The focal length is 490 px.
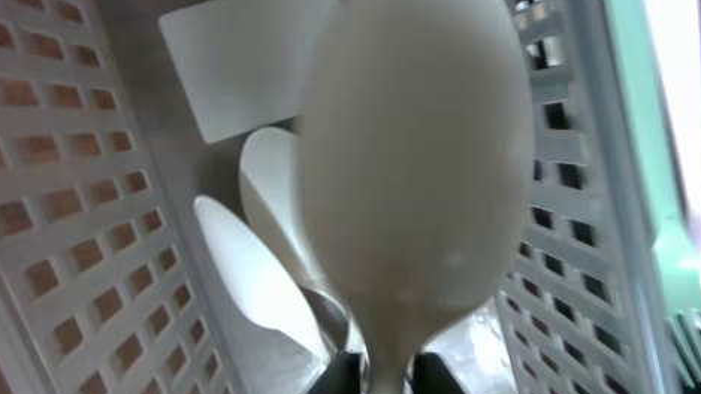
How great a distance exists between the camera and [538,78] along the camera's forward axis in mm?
116

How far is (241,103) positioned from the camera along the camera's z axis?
17.4 cm

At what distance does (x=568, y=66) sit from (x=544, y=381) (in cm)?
11.2

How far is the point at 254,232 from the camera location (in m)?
0.180

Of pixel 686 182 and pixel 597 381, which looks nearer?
pixel 597 381

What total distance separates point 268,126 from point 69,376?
0.327 ft

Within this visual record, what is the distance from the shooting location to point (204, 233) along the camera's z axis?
0.587ft

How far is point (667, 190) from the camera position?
0.173m

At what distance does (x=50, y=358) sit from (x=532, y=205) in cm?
12.0

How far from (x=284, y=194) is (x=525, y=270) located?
0.287 feet

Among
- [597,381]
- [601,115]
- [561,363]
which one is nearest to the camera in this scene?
[601,115]

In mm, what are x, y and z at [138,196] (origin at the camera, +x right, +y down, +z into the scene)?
(-68, 0, 159)

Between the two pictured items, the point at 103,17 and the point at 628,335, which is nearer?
the point at 628,335

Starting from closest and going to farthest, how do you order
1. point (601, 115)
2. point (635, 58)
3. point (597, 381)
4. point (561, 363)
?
point (601, 115), point (597, 381), point (561, 363), point (635, 58)

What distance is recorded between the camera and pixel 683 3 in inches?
6.60

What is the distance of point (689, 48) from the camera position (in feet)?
0.557

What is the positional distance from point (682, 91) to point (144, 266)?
0.195 meters

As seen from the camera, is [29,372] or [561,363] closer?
[29,372]

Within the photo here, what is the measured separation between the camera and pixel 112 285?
0.130m

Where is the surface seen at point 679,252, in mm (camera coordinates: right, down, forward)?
(126, 21, 177)

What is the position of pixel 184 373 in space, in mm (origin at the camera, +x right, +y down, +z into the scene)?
(-51, 55, 152)

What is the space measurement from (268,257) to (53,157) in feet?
0.244

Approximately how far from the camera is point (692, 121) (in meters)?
0.173
